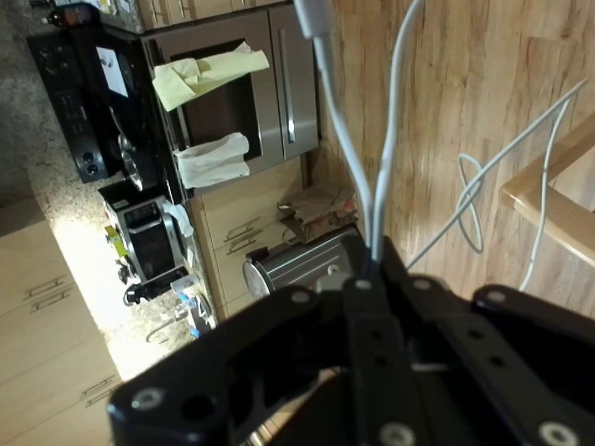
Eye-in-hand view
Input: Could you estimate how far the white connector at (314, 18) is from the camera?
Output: Close to 0.14 m.
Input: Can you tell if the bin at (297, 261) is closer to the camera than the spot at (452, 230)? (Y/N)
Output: N
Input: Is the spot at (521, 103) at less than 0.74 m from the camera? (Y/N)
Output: N
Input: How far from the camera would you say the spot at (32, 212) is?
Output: About 2.23 m.
